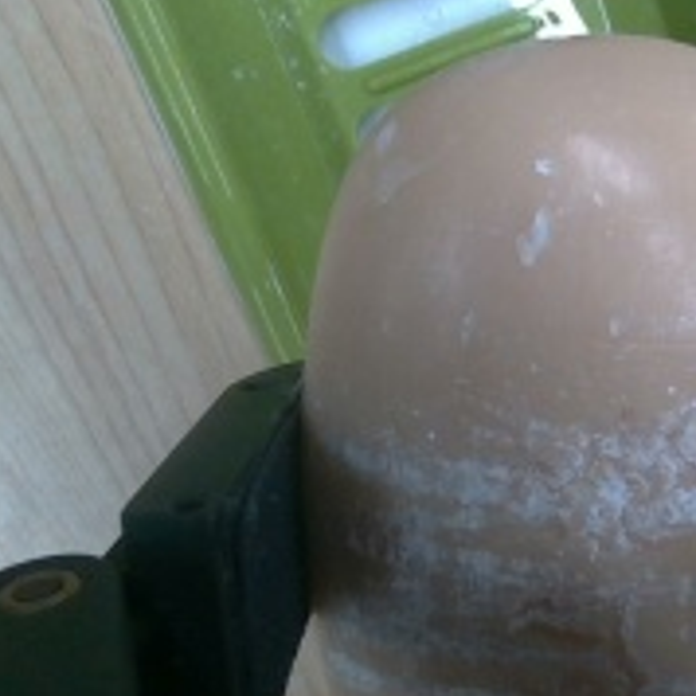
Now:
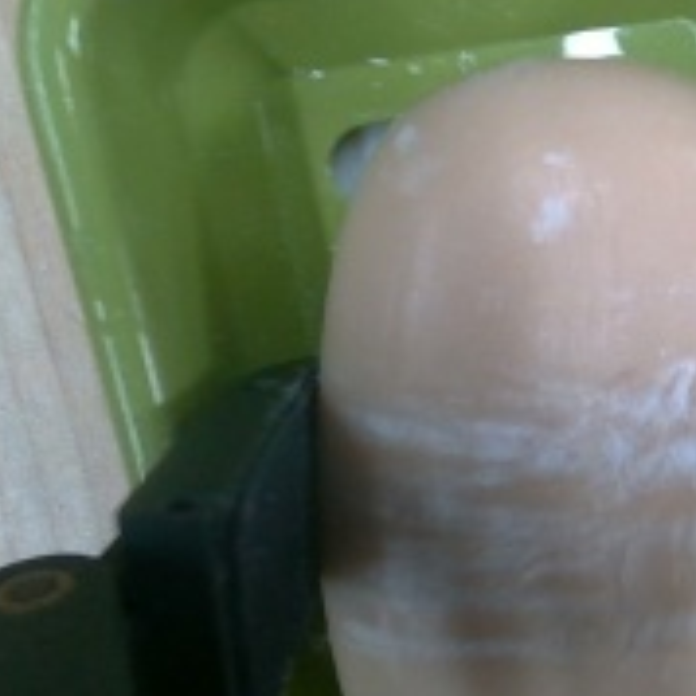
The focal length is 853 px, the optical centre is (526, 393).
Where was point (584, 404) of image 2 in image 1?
moved
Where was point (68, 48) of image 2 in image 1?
out of view
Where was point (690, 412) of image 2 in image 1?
moved
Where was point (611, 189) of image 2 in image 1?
moved
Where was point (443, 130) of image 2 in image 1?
moved
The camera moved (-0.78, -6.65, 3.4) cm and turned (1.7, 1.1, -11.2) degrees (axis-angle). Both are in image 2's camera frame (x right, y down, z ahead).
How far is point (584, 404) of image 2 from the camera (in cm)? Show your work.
In image 1: it moved, so can't triangulate
Depth ≈ 7.1 cm
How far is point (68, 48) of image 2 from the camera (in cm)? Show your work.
In image 1: out of view, so can't triangulate
Depth ≈ 8.0 cm
